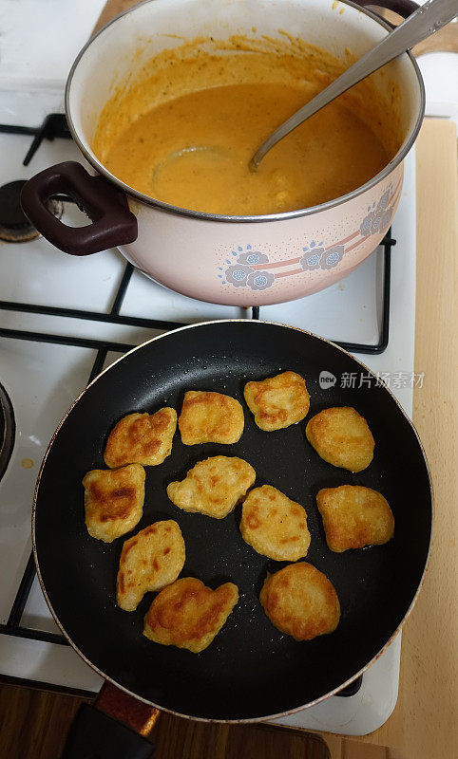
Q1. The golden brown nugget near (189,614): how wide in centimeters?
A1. 4.4

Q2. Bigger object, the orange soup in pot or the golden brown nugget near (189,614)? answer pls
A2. orange soup in pot

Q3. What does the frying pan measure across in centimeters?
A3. 25.6

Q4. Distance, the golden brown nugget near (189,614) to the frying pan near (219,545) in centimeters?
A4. 4.9

